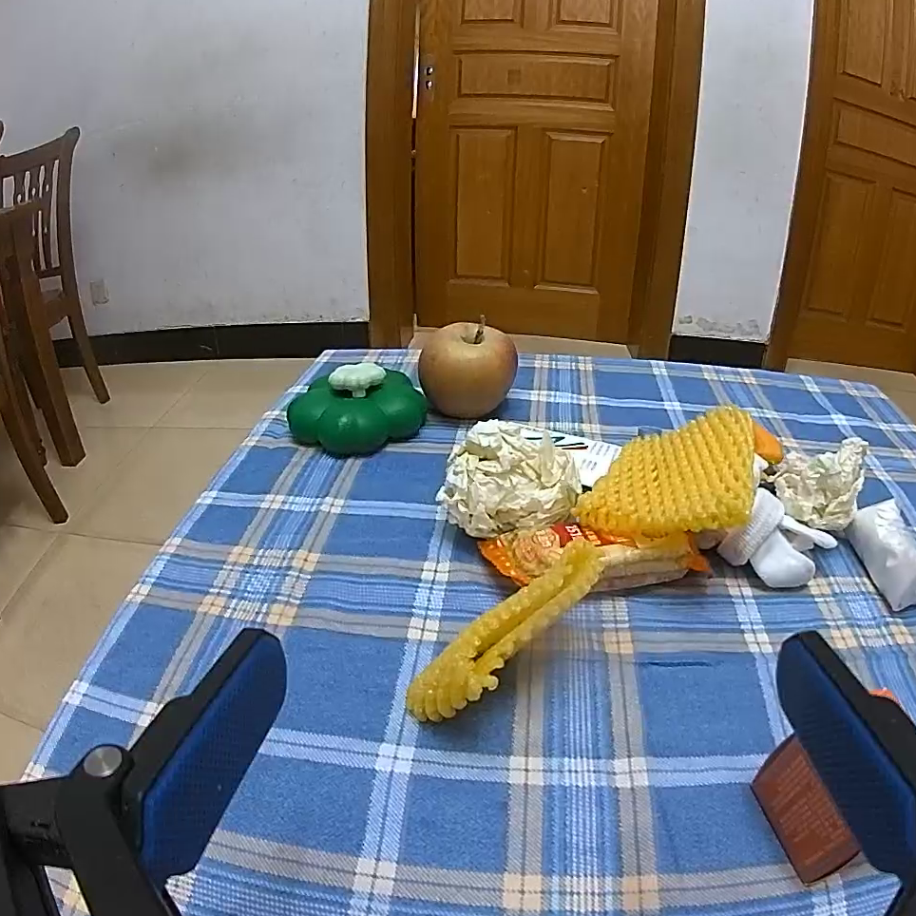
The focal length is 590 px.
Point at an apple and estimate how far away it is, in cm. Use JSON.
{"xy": [468, 368], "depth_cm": 38.3}
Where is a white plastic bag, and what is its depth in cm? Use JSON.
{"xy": [889, 551], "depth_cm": 26.8}
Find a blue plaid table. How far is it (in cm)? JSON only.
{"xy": [543, 836], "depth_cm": 16.7}
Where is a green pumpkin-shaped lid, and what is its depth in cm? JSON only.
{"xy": [356, 410], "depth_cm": 36.1}
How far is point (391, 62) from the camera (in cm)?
136.9
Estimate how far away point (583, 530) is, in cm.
27.5
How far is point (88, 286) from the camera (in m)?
1.669
